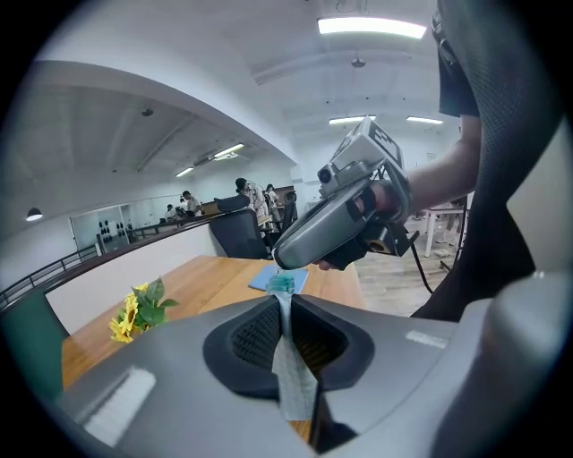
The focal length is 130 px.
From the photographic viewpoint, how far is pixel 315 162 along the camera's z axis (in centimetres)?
396.5

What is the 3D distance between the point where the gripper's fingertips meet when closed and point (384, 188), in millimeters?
127

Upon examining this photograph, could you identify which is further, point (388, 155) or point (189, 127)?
point (189, 127)

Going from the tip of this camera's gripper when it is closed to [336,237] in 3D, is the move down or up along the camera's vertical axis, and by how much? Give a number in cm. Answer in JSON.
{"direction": "up", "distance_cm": 4.6}

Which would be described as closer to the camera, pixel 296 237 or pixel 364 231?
pixel 296 237

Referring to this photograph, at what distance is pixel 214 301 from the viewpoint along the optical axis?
43.4cm

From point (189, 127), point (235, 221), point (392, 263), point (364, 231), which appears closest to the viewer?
point (364, 231)

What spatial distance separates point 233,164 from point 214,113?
147.20 inches

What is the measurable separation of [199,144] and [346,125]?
463.1 cm

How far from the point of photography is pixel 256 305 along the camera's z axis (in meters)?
0.082

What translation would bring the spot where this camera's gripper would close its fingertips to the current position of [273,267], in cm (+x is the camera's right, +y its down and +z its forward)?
(-7.1, 13.8, 52.0)

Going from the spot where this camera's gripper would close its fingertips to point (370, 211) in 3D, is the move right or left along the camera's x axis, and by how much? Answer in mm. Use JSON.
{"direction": "right", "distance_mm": 71}

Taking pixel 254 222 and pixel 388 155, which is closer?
pixel 388 155

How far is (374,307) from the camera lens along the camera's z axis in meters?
1.086

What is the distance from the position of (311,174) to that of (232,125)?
2.925 metres

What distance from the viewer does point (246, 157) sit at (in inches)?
178.04

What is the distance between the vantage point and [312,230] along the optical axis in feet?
0.325

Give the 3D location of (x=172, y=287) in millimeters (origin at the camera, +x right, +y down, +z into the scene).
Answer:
(-556, 291, 508)

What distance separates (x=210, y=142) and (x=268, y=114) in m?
2.374

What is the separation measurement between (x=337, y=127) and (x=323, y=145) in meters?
0.755

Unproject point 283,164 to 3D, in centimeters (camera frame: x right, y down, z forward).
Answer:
(-11.4, -220.3, 437.2)

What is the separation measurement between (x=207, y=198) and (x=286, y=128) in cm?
404.1

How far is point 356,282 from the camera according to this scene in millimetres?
453

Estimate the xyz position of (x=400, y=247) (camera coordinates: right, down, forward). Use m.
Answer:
(0.132, 0.022, 0.128)

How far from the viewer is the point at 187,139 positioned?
3.040 m

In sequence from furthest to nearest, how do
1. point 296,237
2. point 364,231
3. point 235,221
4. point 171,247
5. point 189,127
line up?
point 189,127
point 235,221
point 171,247
point 364,231
point 296,237

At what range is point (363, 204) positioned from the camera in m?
0.111
